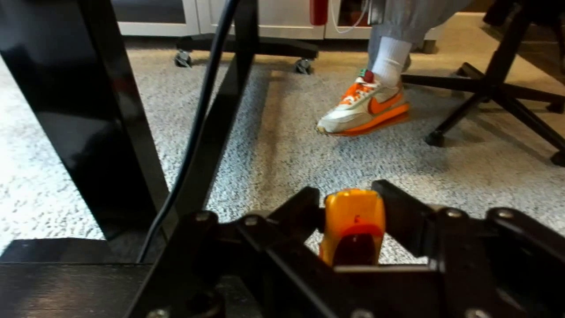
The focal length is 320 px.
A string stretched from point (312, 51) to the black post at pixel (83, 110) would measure one thousand two hundred sixty-eight millimetres.
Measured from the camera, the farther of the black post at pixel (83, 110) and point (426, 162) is point (426, 162).
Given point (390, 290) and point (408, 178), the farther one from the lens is point (408, 178).
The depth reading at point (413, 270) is ninety-seven millimetres.
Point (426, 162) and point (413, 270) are one thousand ten millimetres apart.
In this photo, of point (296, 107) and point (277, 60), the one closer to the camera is point (296, 107).
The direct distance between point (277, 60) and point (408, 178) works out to nine hundred forty-five millimetres.
